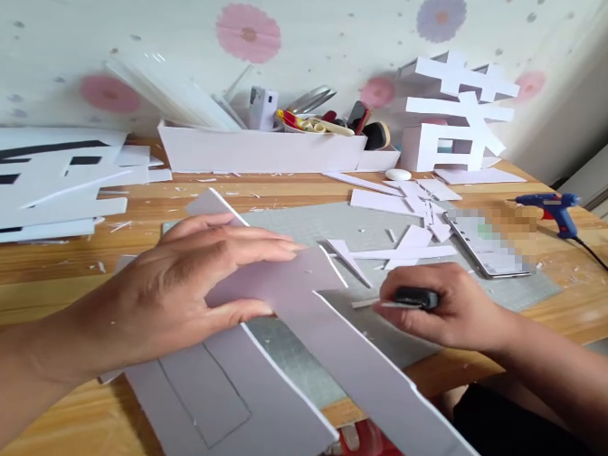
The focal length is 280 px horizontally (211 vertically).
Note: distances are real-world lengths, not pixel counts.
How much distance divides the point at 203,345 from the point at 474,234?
0.374 m

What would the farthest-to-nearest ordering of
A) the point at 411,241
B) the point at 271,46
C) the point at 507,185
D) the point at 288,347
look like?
the point at 507,185, the point at 271,46, the point at 411,241, the point at 288,347

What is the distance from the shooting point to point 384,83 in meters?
0.516

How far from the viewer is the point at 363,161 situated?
20.97 inches

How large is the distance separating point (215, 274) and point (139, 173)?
33.4cm

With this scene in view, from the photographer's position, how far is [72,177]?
40.5 cm

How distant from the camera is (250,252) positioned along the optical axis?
6.51 inches

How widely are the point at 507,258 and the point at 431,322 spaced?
0.274m

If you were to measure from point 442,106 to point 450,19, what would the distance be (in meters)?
0.190

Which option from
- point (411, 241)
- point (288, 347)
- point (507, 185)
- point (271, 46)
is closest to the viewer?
point (288, 347)

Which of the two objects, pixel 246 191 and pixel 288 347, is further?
pixel 246 191

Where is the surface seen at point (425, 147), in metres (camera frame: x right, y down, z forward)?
(0.233, -0.209, 0.499)

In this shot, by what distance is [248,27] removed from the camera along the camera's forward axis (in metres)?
0.432

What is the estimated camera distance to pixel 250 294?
20.9cm

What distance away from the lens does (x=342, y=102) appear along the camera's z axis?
0.541 metres

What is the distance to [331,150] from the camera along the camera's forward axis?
50.1 cm

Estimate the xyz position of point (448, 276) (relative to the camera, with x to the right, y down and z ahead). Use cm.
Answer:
(9.7, 4.4, 17.8)

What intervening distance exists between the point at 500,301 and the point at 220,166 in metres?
0.490

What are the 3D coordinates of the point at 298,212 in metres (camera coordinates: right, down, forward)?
(-0.006, -0.032, 0.427)

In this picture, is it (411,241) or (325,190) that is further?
(325,190)

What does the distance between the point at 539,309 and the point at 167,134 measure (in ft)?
1.881

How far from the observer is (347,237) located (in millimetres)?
392

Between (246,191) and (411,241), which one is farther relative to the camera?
(246,191)
